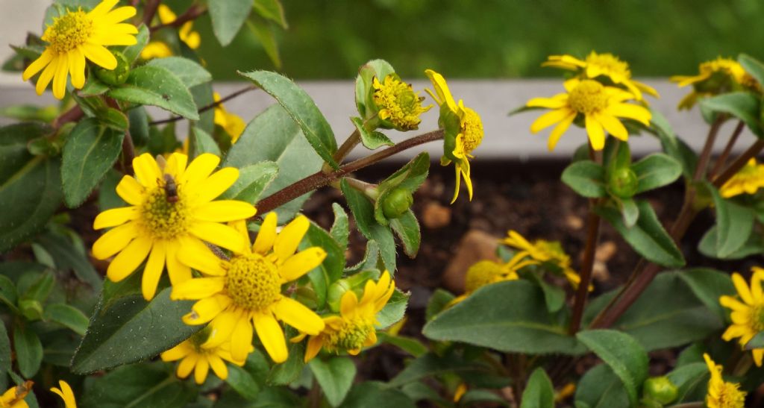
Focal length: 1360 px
width of the thin branch at (209, 105) (cm) = 0.1
breadth of the green leaf at (503, 321) (cm) = 1.4
depth of the plant stem at (339, 174) (cm) = 22.1
depth of the yellow flower center at (166, 212) (cm) = 19.7
